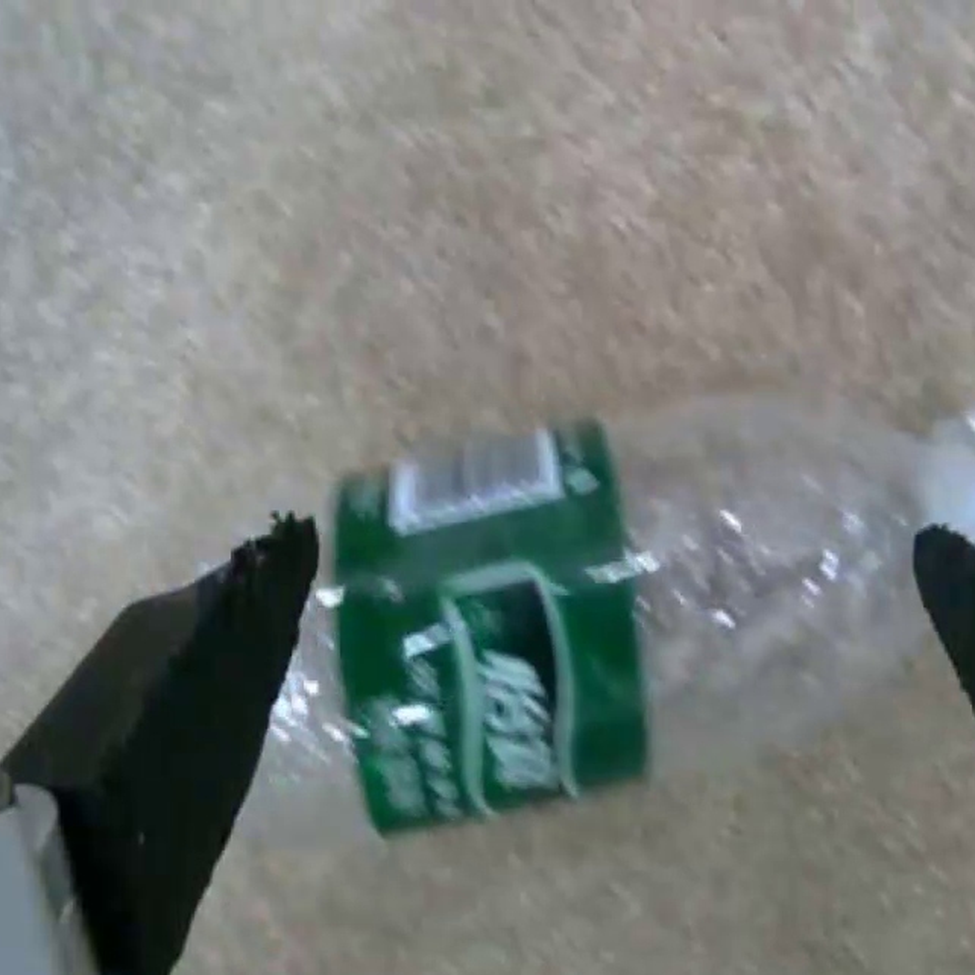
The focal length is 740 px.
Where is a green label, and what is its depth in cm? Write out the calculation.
Pixel: (485, 617)
Edges: (339, 652), (632, 601)
Span in the image = sqrt((632 - 339)^2 + (652 - 601)^2) = 297 px
Physical span ≈ 5.2 cm
Depth = focal length * physical span / span in the image = 740 * 5.2 / 297 = 13.0 cm
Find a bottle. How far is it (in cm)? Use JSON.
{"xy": [571, 609], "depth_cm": 12.9}
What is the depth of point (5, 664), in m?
0.200
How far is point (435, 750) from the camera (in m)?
0.130
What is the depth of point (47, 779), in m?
0.071
